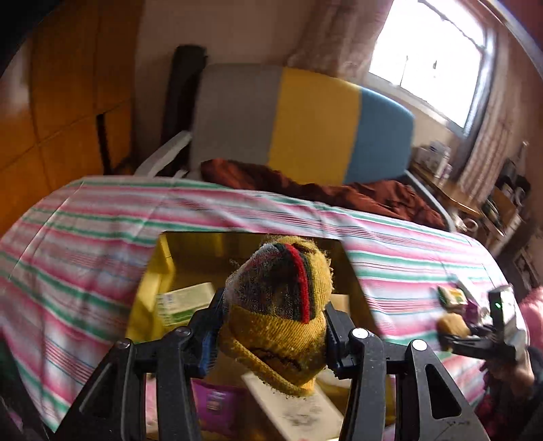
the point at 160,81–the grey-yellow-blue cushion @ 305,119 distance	90 centimetres
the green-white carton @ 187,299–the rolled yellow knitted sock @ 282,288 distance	19 centimetres
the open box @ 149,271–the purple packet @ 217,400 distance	17 centimetres
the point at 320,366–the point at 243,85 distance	100 centimetres
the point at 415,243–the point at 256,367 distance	54 centimetres
